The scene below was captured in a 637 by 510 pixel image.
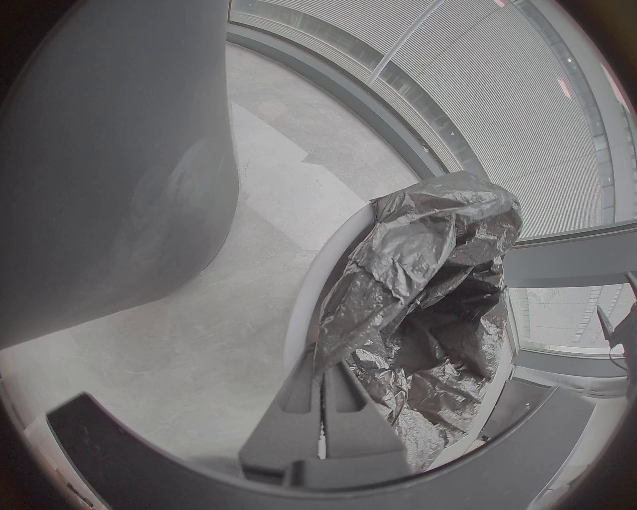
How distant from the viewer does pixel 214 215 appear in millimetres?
156

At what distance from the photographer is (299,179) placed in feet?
1.09

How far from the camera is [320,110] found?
14.39 inches

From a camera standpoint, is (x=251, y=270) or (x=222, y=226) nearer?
(x=222, y=226)

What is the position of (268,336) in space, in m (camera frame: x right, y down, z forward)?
(-0.090, 0.145, 0.288)

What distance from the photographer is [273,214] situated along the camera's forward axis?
1.017ft

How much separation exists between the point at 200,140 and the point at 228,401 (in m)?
0.40

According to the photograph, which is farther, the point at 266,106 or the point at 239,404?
the point at 266,106

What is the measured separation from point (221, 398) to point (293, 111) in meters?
0.65

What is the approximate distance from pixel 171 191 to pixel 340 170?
35.8cm

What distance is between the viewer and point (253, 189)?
0.30 meters

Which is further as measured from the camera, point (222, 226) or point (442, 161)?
point (442, 161)

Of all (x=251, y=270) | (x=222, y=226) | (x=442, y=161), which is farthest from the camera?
(x=442, y=161)

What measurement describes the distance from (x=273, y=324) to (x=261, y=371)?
0.10 metres

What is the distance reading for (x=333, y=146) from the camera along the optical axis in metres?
0.37

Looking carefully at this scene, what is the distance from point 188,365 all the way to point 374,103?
30.13 inches

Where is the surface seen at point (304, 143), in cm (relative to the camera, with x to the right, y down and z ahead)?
(-3.3, -25.3, 34.2)

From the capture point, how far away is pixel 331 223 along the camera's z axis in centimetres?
34.7

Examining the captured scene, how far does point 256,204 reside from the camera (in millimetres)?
301

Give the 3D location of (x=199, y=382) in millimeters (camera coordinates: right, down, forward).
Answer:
(-222, 235, 235)

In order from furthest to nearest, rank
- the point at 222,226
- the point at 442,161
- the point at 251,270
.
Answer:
the point at 442,161 > the point at 251,270 > the point at 222,226

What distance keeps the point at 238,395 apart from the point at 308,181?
44.9 cm

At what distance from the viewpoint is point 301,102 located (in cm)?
35.0
